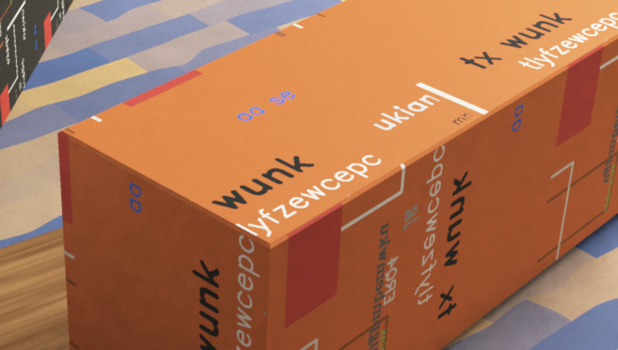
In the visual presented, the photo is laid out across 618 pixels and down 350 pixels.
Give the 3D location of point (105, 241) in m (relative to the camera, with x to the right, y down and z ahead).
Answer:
(-0.052, 0.017, 0.359)

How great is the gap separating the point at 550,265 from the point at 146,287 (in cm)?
15.0

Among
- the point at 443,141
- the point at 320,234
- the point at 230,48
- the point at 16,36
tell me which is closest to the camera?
the point at 320,234

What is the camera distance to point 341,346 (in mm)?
359

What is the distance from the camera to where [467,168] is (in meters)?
0.37

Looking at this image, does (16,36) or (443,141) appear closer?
(443,141)

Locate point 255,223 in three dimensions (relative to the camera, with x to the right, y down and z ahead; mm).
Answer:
(-12, 11, 323)

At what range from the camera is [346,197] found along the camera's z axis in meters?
0.33

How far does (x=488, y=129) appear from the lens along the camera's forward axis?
0.38 meters

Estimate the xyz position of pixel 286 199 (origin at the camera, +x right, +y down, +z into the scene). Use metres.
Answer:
(-0.005, 0.006, 0.332)

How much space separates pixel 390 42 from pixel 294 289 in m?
0.10

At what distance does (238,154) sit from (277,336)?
4.7cm

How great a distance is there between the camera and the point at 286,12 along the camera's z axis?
59.7 cm

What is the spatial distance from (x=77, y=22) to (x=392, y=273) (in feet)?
0.85

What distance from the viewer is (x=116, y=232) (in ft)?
1.16

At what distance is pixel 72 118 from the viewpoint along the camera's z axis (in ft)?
1.68

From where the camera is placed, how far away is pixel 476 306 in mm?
412

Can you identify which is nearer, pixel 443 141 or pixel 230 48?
pixel 443 141

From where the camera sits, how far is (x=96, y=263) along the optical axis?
1.201 ft

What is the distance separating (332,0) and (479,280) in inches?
9.10

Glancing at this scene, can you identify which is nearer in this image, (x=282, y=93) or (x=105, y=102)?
(x=282, y=93)

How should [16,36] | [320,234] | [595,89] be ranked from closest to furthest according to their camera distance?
[320,234], [595,89], [16,36]

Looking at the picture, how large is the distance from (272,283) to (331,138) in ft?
0.17
